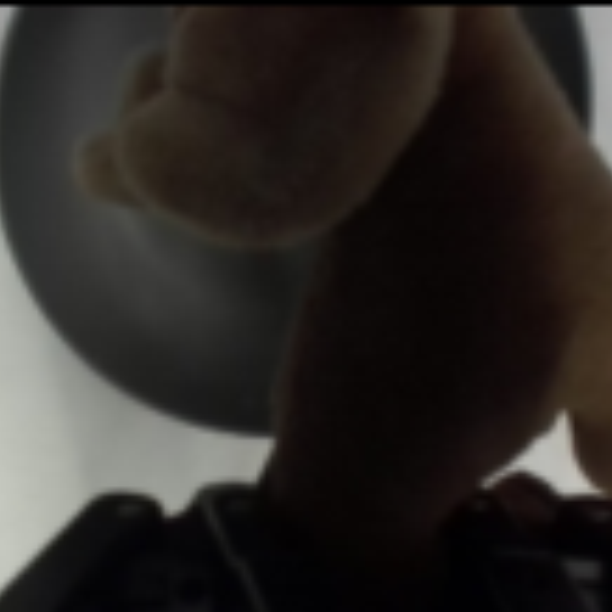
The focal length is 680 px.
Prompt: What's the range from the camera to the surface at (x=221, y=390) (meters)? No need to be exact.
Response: 0.23

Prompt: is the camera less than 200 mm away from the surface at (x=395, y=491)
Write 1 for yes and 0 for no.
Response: 1

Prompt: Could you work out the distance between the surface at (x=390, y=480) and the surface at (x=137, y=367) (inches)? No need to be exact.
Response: 5

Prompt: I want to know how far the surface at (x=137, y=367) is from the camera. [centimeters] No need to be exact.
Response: 22

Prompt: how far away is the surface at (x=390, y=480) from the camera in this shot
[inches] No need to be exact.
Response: 4

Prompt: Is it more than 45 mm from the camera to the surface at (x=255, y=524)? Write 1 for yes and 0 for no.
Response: 1

